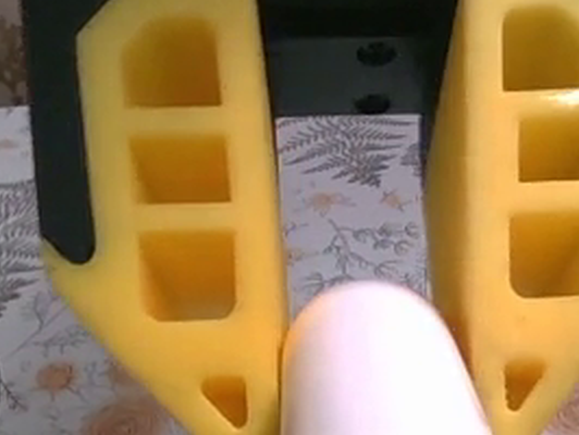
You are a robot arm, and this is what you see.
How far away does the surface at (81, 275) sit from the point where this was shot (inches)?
3.8 inches
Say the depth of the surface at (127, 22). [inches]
3.9 inches
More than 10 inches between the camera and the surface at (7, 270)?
yep
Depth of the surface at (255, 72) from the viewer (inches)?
3.9 inches
